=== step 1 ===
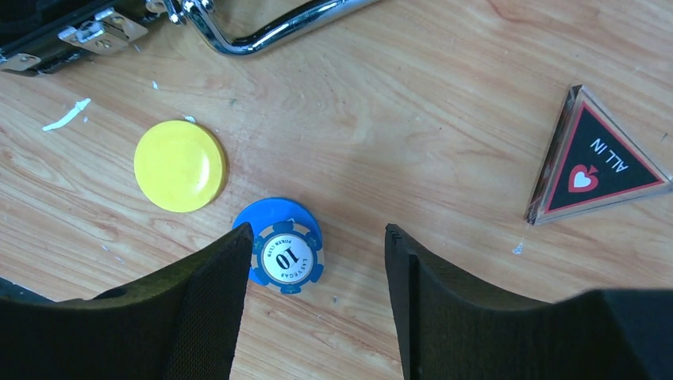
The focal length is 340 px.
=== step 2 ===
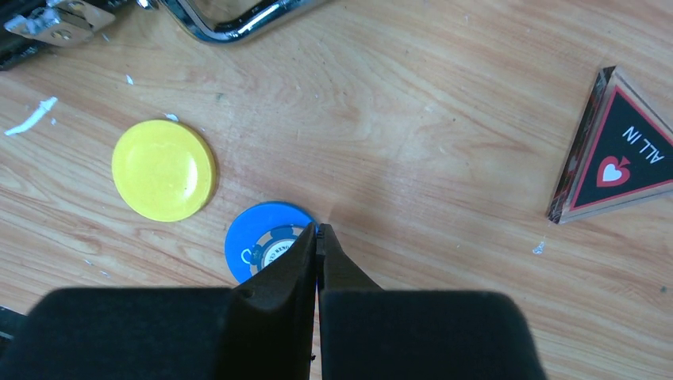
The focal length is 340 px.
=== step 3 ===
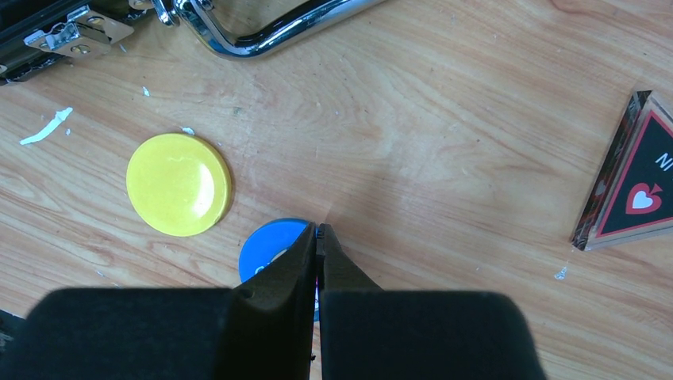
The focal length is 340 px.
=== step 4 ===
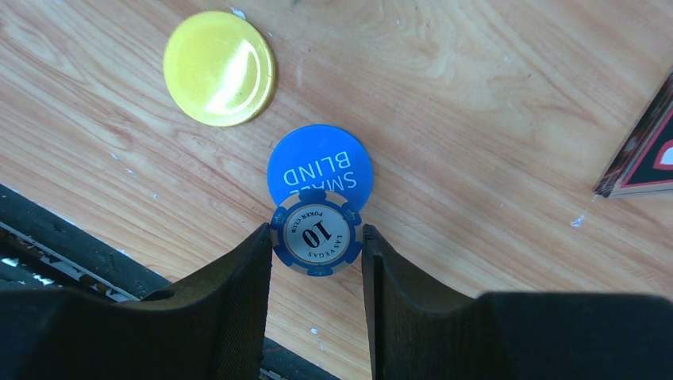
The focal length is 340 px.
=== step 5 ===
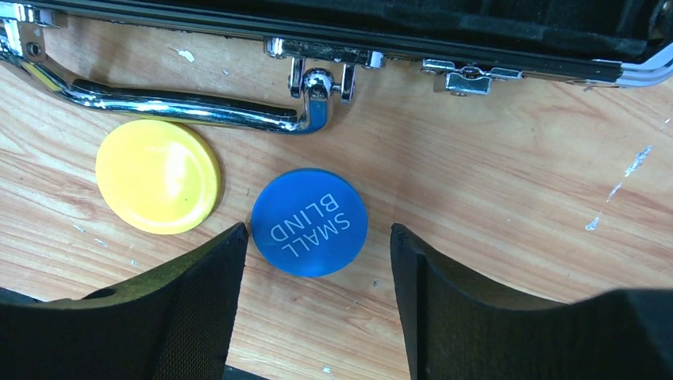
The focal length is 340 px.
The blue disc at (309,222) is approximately 4.9 cm in width.
